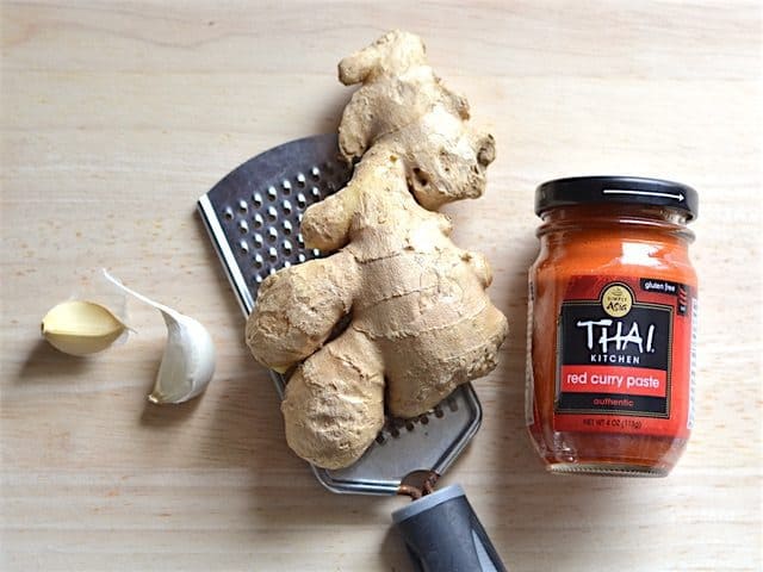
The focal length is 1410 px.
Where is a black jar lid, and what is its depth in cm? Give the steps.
Pixel: (616, 193)
Edge pixels: (535, 191), (696, 196)
Apparent span = √((696 − 535)² + (196 − 191)²) = 161 px
True span ≈ 5.1 cm
Depth = focal length × true span ÷ apparent span = 1410 × 5.1 ÷ 161 = 44.7 cm
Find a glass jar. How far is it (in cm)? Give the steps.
Pixel: (612, 324)
Edge pixels: (607, 472), (616, 176)
Apparent span = √((616 − 607)² + (472 − 176)²) = 296 px
True span ≈ 9.5 cm
Depth = focal length × true span ÷ apparent span = 1410 × 9.5 ÷ 296 = 45.3 cm
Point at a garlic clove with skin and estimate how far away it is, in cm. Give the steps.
Pixel: (179, 354)
Edge pixels: (104, 269), (196, 396)
Apparent span = √((196 − 104)² + (396 − 269)²) = 157 px
True span ≈ 5.4 cm
Depth = focal length × true span ÷ apparent span = 1410 × 5.4 ÷ 157 = 48.5 cm
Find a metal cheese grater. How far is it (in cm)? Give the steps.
Pixel: (402, 446)
Edge pixels: (244, 163), (470, 567)
Apparent span = √((470 − 244)² + (567 − 163)²) = 463 px
True span ≈ 16.2 cm
Depth = focal length × true span ÷ apparent span = 1410 × 16.2 ÷ 463 = 49.3 cm
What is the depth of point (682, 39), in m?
0.508
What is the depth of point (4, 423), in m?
0.498
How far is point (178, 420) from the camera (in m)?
0.497
